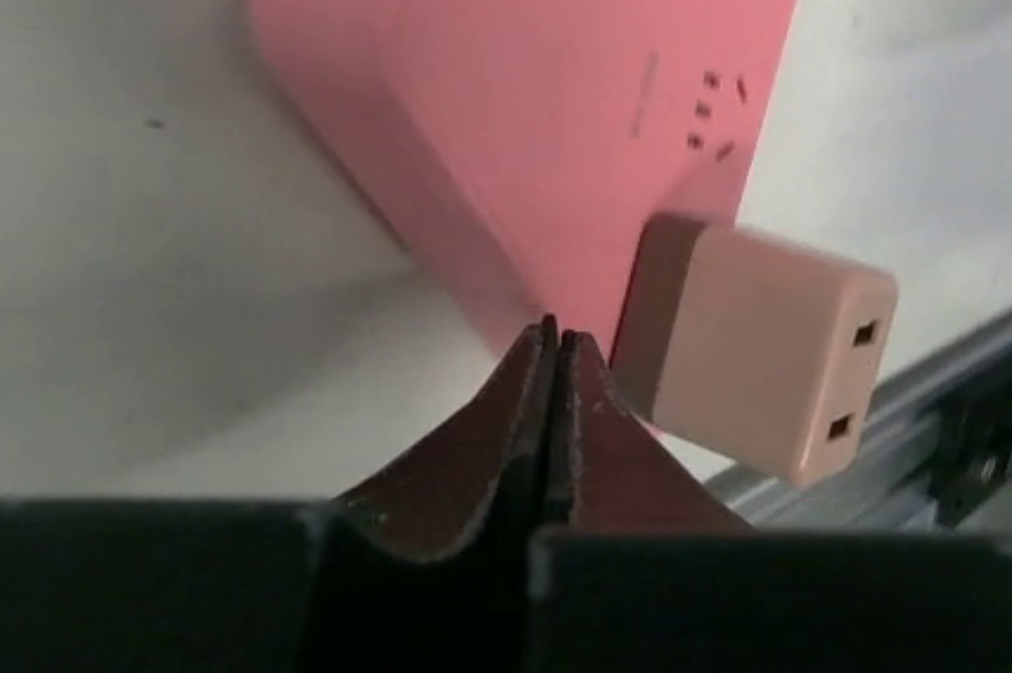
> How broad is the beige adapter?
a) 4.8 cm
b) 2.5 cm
a)
